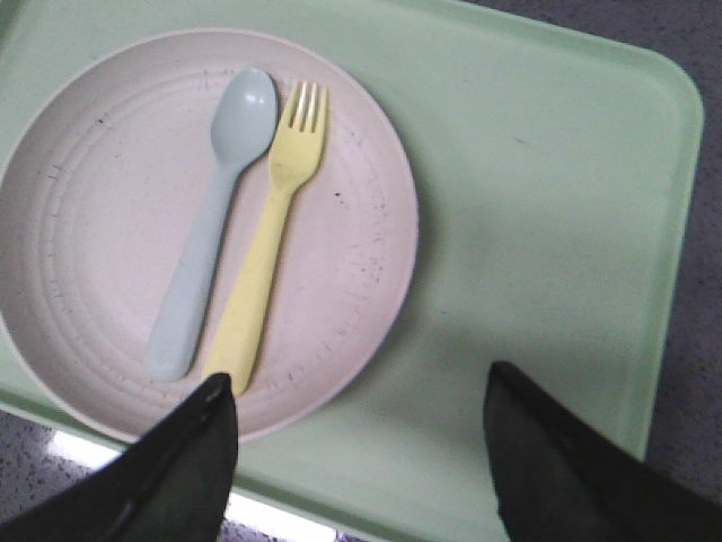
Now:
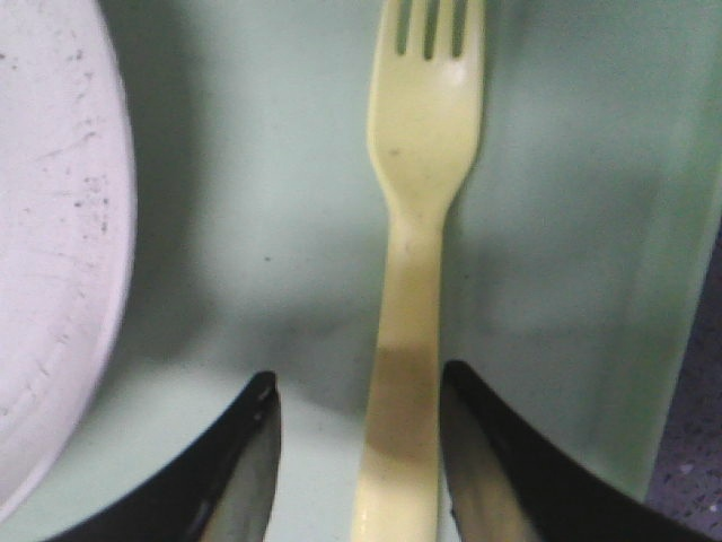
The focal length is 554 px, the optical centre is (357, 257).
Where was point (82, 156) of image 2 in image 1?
[370, 248]
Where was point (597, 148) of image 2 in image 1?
[609, 284]
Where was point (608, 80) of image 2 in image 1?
[614, 254]
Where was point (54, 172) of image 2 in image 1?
[354, 254]
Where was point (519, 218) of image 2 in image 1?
[571, 312]
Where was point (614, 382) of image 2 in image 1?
[620, 405]
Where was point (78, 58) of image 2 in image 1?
[381, 207]
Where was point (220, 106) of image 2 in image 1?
[431, 238]
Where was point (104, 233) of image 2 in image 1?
[378, 281]
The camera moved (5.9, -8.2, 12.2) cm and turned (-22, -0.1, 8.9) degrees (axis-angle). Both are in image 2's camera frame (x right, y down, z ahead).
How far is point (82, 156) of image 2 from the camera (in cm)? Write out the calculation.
Same point in image 1: (370, 248)
Lens distortion: small
With the camera's turn undone = (370, 248) rotated by (22, 0.1, -8.9) degrees = (353, 21)
Parallax in x = 353 − 82 = 271 px
Pixels from centre = 353 − 357 = -4 px
Depth = (focal length × move right − pixels from centre × move ahead) ÷ parallax = (554 × 5.9 − (-4) × 12.2) ÷ 271 = (3268.6 − (-48.8)) ÷ 271 = 3317.4 ÷ 271 = 12.2 cm
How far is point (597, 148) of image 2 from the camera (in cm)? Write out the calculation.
Same point in image 1: (609, 284)
Lens distortion: small
With the camera's turn undone = (609, 284) rotated by (22, 0.1, -8.9) degrees = (612, 21)
Parallax in y = 21 − 148 = -127 px
Pixels from centre = 21 − 257 = -236 px
Depth = (focal length × move down − pixels from centre × move ahead) ÷ parallax = (554 × (-8.2) − (-236) × 12.2) ÷ (-127) = (-4542.8 − (-2879.2)) ÷ (-127) = -1663.6 ÷ (-127) = 13.1 cm
